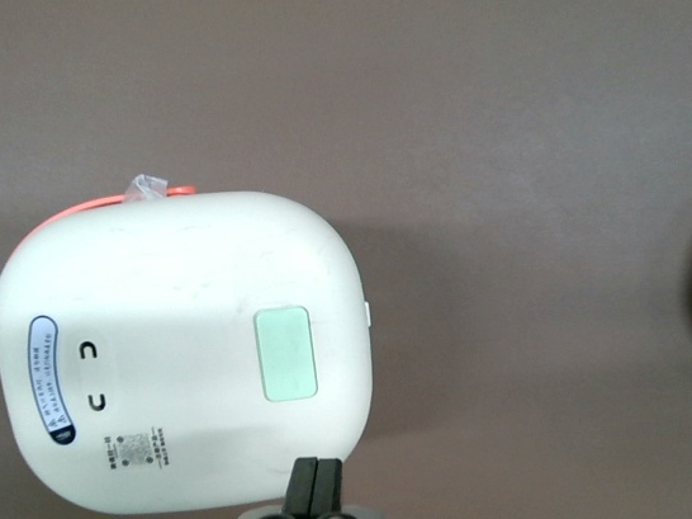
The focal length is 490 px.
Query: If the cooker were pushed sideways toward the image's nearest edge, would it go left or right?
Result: Left.
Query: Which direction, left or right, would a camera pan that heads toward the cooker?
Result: Left.
